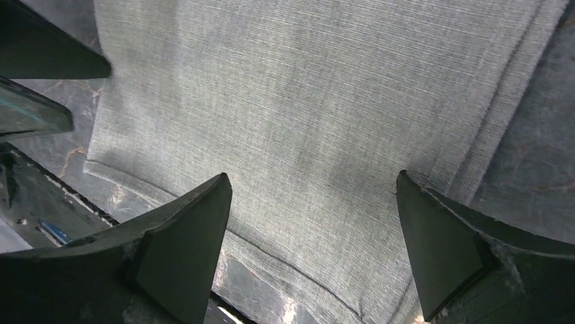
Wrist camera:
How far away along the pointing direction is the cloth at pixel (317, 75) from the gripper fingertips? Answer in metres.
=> 0.048 m ahead.
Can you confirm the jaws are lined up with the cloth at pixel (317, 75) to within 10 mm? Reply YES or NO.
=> NO
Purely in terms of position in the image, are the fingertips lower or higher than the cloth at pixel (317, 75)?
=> The fingertips are lower in the image.
